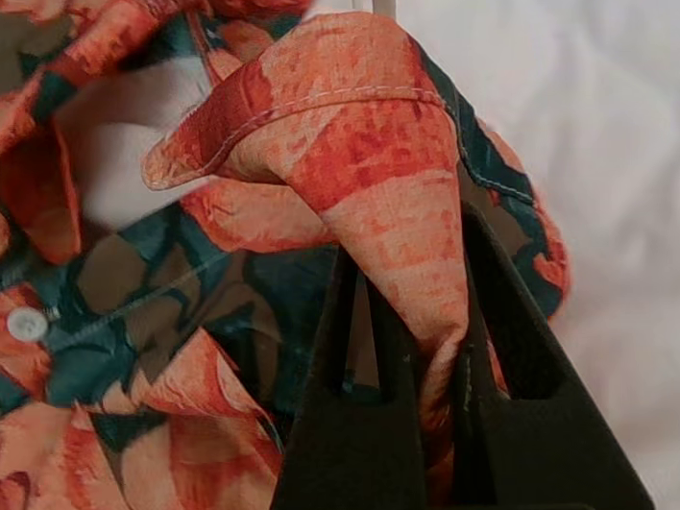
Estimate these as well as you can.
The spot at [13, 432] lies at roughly 295 mm from the camera.
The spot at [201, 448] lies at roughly 264 mm from the camera.
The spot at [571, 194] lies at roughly 244 mm from the camera.
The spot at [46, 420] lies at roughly 291 mm from the camera.
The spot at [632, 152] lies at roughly 238 mm from the camera.
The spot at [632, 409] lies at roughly 226 mm from the camera.
